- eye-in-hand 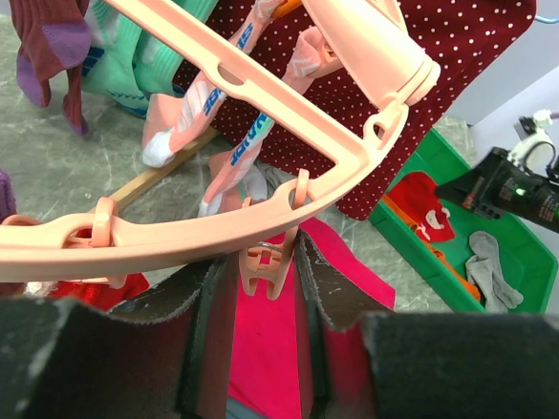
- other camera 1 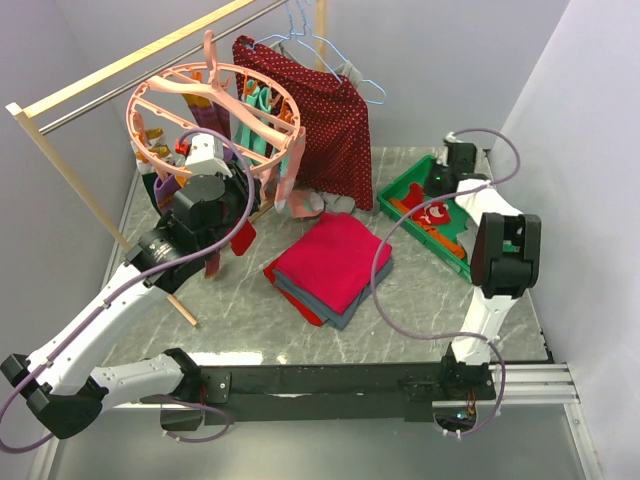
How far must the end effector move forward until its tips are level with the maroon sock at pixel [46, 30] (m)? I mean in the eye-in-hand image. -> 0.252 metres
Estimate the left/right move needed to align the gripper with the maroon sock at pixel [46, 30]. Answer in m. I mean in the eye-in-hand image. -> left by 0.218 metres
